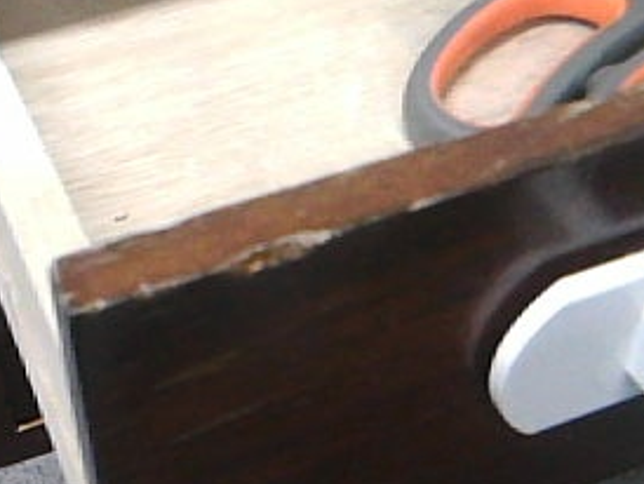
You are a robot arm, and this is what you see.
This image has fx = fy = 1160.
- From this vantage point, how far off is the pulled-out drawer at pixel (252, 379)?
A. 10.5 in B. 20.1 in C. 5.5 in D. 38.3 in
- C. 5.5 in
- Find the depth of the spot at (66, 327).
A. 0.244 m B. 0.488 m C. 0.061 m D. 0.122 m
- D. 0.122 m
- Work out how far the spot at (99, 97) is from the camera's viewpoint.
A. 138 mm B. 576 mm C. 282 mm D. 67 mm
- C. 282 mm
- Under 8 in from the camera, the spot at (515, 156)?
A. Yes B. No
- A. Yes
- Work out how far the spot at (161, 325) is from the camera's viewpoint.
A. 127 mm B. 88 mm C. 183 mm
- A. 127 mm
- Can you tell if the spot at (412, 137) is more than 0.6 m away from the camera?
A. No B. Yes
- A. No
